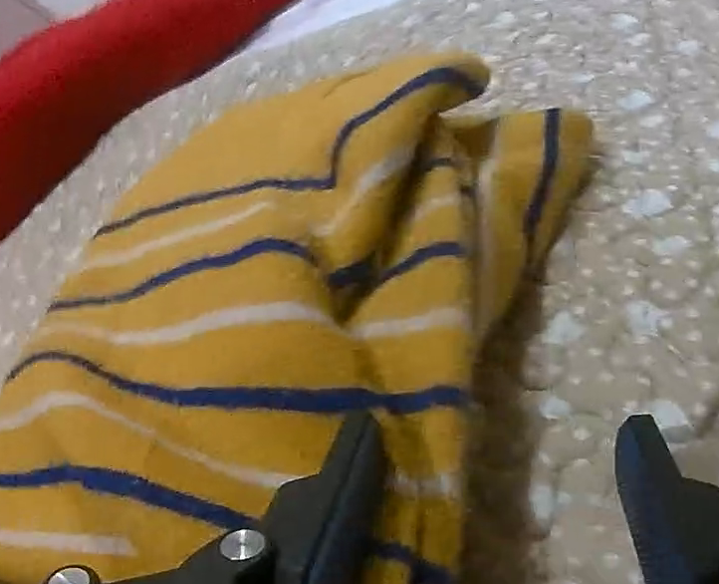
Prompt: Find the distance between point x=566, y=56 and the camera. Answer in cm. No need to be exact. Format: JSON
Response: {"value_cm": 32}

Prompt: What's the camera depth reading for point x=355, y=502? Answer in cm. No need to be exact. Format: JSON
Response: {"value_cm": 10}

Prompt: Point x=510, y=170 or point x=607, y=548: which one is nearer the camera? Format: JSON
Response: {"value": "point x=607, y=548"}

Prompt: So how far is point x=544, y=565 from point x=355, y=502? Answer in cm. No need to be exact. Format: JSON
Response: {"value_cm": 6}

